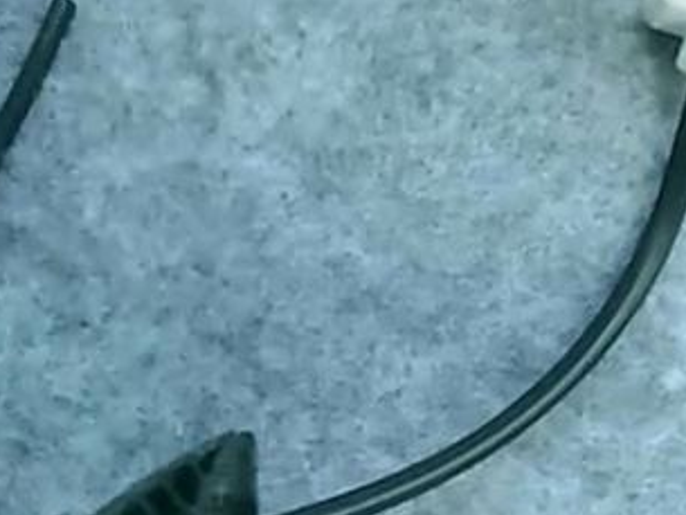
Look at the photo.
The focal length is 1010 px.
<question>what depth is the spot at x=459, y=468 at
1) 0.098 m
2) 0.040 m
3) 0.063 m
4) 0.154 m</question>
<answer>4</answer>
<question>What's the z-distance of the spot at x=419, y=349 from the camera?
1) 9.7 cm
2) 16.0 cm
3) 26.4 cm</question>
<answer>2</answer>
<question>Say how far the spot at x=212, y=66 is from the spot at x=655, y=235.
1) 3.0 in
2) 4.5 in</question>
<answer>1</answer>
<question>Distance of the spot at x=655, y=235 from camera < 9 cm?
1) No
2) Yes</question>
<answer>1</answer>
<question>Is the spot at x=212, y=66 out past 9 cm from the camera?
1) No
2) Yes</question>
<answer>2</answer>
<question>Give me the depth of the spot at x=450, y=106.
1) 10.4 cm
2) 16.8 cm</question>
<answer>2</answer>
